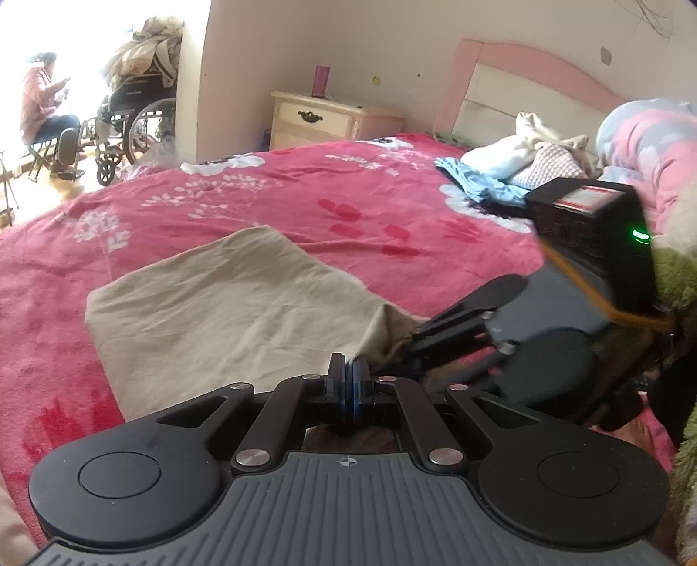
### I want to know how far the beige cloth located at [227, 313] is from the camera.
Roughly 234 mm

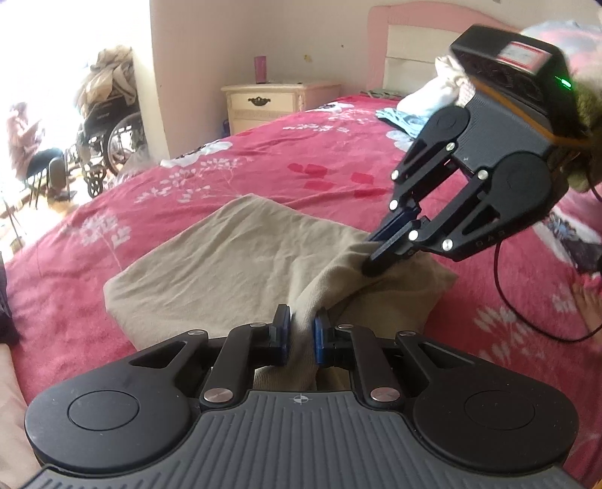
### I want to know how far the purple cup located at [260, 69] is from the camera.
Roughly 1253 mm

